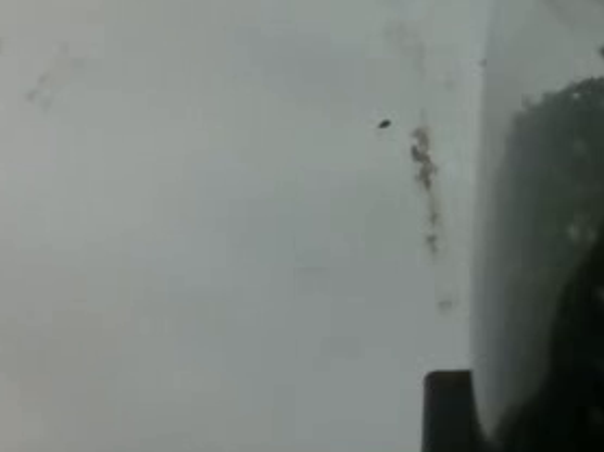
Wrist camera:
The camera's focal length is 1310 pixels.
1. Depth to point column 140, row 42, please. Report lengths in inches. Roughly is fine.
about 13 in
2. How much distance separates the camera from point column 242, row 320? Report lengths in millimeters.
about 277 mm
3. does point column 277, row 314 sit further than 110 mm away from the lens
yes
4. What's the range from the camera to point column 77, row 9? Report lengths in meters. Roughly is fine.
about 0.34 m
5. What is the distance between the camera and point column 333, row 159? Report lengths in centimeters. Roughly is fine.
about 31 cm
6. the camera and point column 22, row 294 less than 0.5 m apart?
yes
